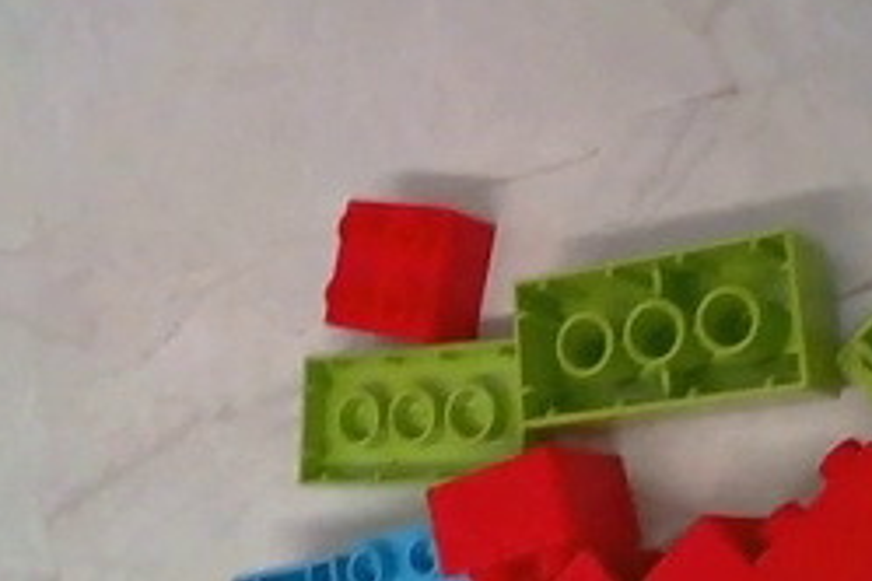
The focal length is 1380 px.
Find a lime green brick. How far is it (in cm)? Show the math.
Pixel: (400, 414)
Edges: (404, 352), (415, 477)
Span in pixels = √((415 − 404)² + (477 − 352)²) = 125 px
True span ≈ 2.9 cm
Distance = focal length × true span ÷ span in pixels = 1380 × 2.9 ÷ 125 = 32.0 cm
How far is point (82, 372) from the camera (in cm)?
40.1
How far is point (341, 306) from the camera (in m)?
0.327
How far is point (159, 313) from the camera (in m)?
0.389
